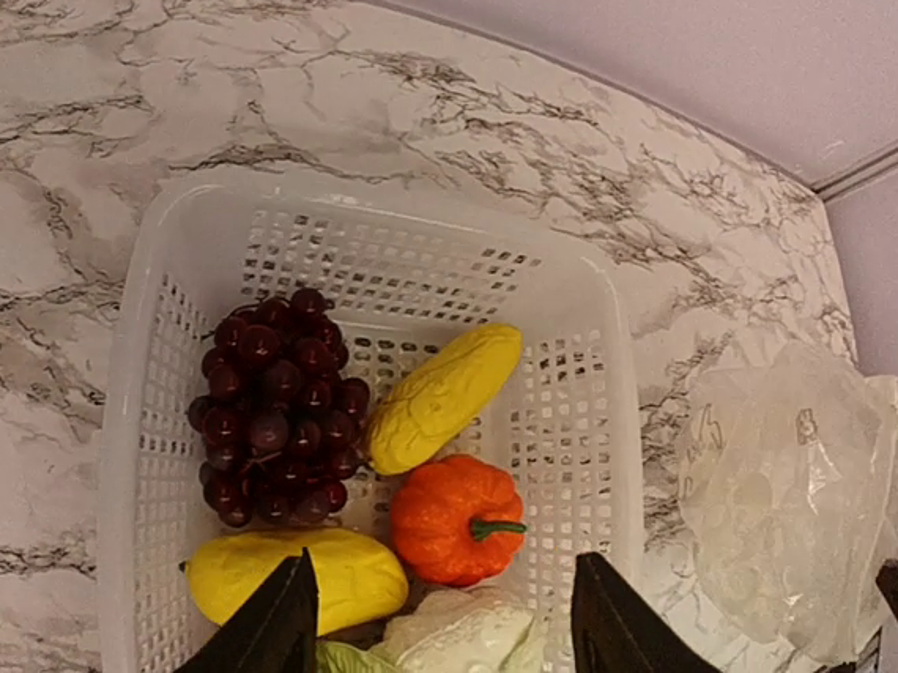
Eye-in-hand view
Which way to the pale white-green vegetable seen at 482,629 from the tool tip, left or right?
right
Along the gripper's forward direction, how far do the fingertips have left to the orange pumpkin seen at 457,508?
14.2 centimetres
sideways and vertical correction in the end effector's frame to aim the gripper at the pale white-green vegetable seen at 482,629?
2.1 centimetres right, then 15.8 centimetres down
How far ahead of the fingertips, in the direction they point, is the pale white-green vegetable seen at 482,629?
8.2 centimetres
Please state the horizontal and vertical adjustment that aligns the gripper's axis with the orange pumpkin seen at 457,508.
0.9 centimetres right, then 12.8 centimetres down
